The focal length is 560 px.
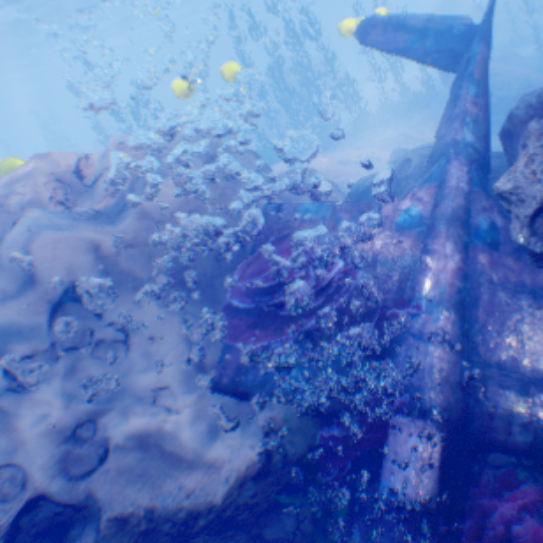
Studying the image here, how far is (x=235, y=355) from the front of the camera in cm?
725

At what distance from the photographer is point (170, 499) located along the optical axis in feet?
21.3

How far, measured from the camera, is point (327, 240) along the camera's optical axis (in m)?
7.50

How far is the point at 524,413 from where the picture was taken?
6317mm

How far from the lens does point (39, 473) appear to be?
6612 mm

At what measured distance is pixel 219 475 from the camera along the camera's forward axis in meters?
6.61

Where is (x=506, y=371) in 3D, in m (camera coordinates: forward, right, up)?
(6.47, 2.77, -1.16)

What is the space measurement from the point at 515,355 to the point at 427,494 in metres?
1.98

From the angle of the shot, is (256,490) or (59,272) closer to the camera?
(256,490)

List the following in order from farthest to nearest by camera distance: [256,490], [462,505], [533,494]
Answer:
1. [256,490]
2. [462,505]
3. [533,494]

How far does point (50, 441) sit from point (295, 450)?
2.54 meters

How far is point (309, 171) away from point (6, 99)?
74094 millimetres

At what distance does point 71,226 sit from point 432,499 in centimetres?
555

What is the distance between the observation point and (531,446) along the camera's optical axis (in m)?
6.01

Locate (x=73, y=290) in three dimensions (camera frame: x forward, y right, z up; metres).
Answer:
(7.82, -2.38, -0.15)

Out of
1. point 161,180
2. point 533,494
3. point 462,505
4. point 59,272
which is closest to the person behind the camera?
point 533,494

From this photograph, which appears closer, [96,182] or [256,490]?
[256,490]

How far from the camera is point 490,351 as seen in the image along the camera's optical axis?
6554 millimetres

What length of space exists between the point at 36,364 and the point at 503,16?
35.8m

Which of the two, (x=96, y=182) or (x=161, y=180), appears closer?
(x=161, y=180)

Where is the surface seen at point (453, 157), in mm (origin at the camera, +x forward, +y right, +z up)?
(7570, 2599, 1612)

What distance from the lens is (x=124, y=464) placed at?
21.7ft

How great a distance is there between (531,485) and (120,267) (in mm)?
5626
